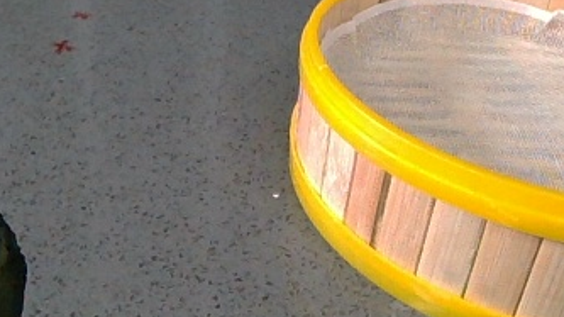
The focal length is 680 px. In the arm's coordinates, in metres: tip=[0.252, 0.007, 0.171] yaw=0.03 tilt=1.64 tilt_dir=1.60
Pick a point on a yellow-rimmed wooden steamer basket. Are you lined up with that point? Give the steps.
Yellow-rimmed wooden steamer basket: pixel (495, 207)
Where the gripper would land if lowered vertically: below the image
Error right in the image ≈ 0.076 m
Error up in the image ≈ 0.099 m
Image right, in the arm's axes = (cos(yaw), sin(yaw)) = (cos(0.03), sin(0.03)) = (1.000, 0.030)
Image up, in the arm's axes = (-sin(yaw), cos(yaw)) = (-0.030, 1.000)
Move = error right × image right + error up × image up = 0.076 × (1.000, 0.030) + 0.099 × (-0.030, 1.000) = (0.073, 0.101) m
Target = tip + move = (0.252, 0.007) + (0.073, 0.101) = (0.325, 0.108) m
Distance to move = √(0.073² + 0.101²) = 0.125 m
Lined up (within 0.02 m)? 0.125 ≥ 0.02, so no
